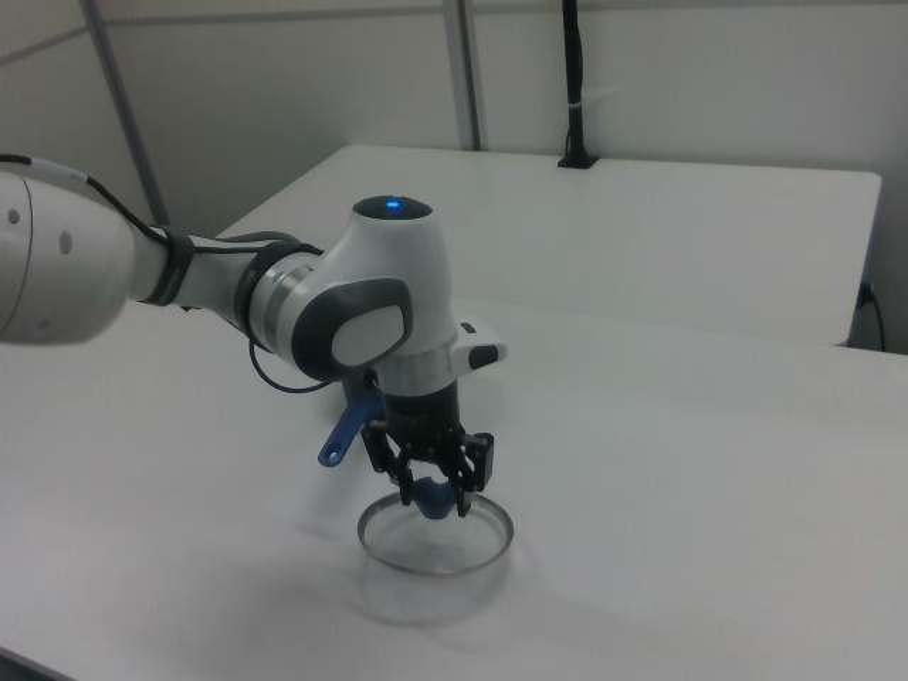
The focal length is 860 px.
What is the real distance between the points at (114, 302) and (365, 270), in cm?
21.0
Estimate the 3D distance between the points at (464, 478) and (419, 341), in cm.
18.8
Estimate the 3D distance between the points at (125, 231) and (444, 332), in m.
0.303
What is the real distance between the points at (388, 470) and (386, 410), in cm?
10.8
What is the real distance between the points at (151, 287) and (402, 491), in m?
0.359
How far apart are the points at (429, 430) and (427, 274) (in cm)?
16.8
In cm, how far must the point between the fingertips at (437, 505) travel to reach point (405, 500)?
3.6
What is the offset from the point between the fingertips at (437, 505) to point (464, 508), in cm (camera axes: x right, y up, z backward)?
2.9, 0.2, 2.5
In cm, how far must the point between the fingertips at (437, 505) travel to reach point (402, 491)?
4.2
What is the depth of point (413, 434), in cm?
83.6
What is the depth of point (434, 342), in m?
0.789
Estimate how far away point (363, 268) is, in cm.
71.4
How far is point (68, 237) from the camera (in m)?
0.539
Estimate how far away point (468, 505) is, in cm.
90.5
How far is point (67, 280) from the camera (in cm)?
53.9
